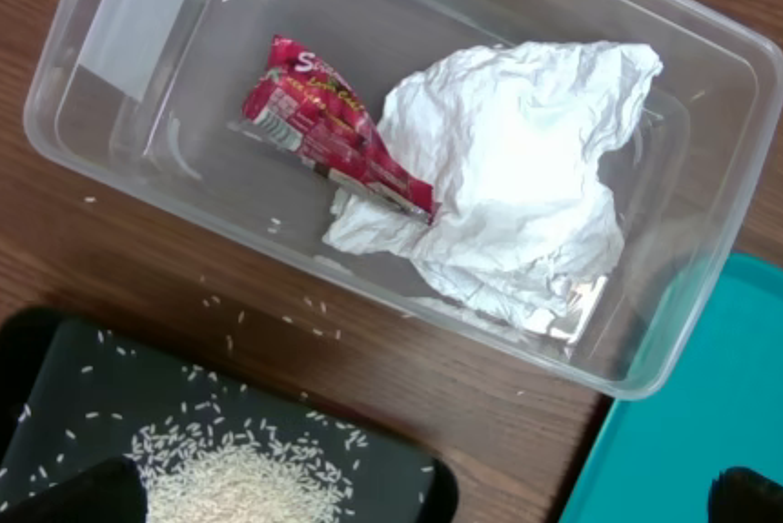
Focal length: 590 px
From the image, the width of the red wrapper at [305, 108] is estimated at 4 cm.
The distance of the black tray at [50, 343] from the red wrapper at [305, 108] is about 21 cm.
